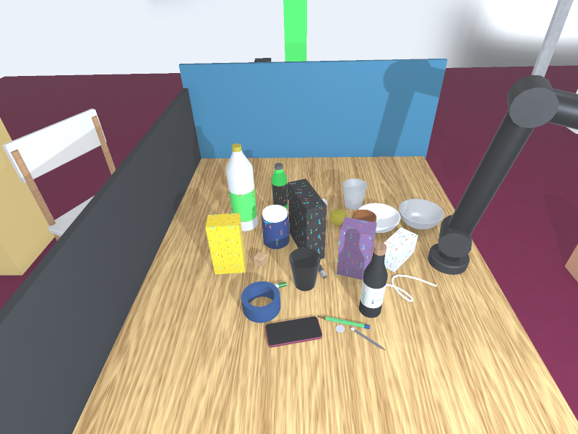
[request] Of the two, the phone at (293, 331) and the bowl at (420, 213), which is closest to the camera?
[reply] phone
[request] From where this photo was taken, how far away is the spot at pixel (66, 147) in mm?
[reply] 1601
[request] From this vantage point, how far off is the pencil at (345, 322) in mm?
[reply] 963
